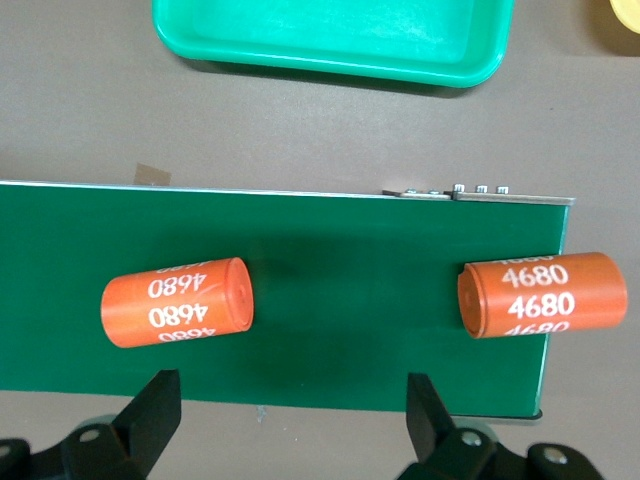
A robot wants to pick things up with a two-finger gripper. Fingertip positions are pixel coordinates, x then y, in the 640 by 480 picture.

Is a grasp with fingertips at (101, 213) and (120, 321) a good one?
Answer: No

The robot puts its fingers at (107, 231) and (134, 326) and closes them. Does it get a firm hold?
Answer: No

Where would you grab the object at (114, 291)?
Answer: [[175, 247], [196, 343]]

